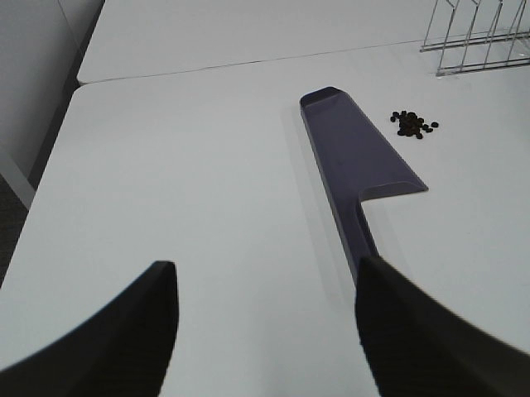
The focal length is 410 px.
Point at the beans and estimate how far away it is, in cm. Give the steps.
Pixel: (413, 124)
Edge pixels: (390, 121), (433, 128)
Span in pixels = sqrt((433 - 390)^2 + (128 - 121)^2) = 44 px
True span ≈ 5.7 cm
Distance from the camera = focal length * true span / span in pixels = 410 * 5.7 / 44 = 53.1 cm
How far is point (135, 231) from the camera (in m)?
0.473
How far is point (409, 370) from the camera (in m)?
0.085
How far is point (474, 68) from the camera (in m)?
0.645
